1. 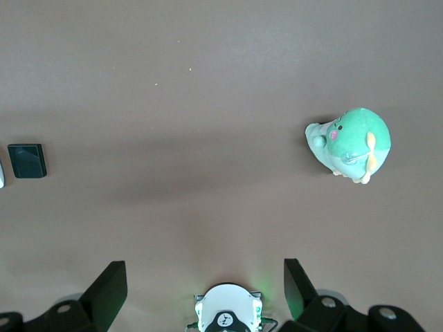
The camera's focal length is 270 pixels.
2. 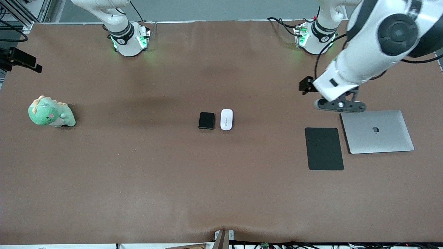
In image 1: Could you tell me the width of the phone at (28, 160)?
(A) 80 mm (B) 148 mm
(A)
